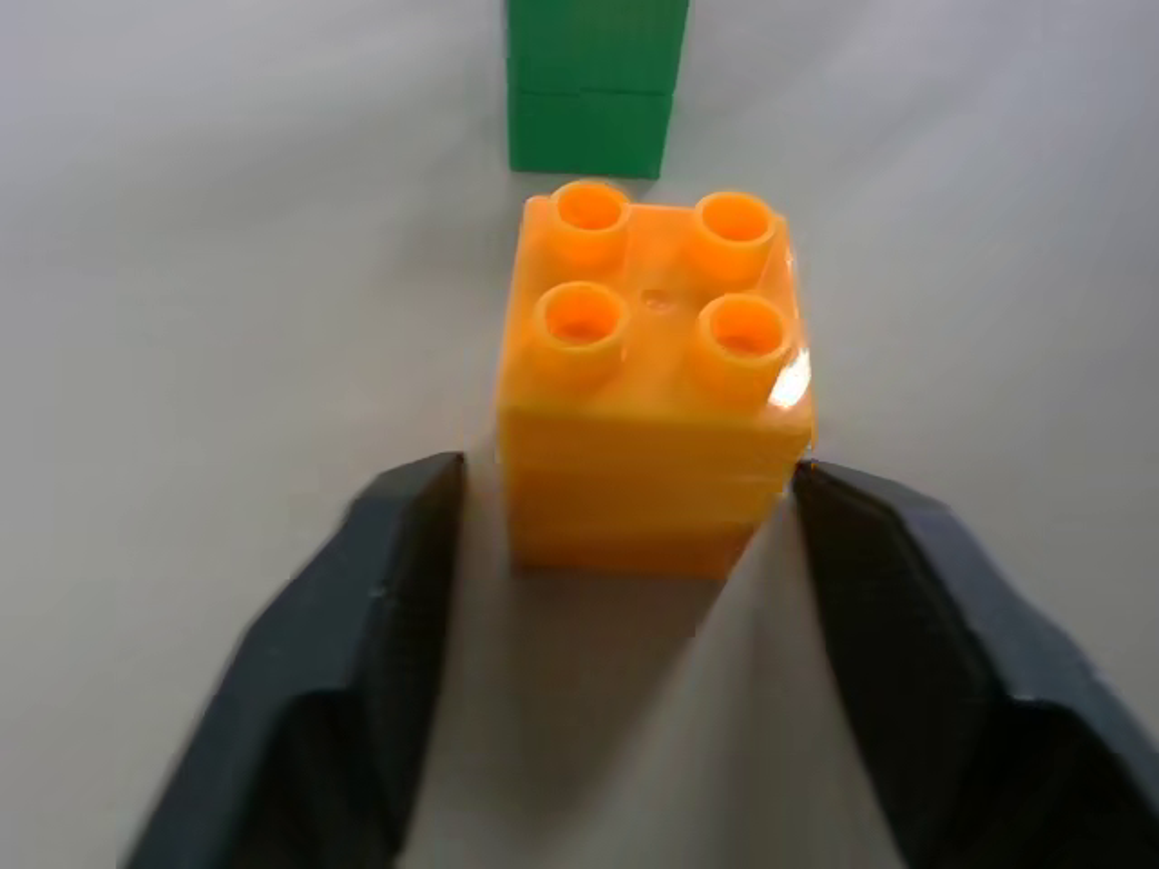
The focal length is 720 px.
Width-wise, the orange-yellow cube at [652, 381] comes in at 3.2 cm.
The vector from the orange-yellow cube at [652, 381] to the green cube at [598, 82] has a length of 7.8 cm.
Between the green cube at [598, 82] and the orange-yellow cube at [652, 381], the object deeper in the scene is the green cube.
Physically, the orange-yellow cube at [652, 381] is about 4.7 cm in length.
